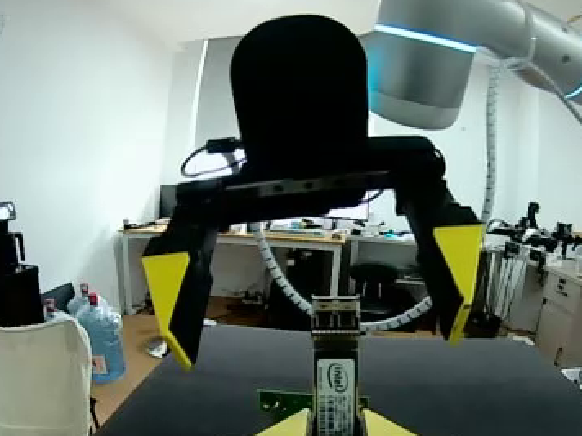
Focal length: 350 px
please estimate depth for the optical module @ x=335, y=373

10 cm

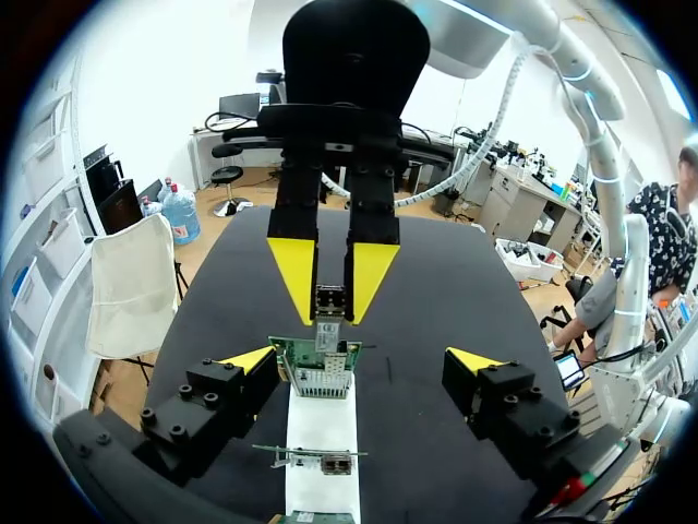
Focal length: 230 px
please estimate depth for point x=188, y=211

138 cm

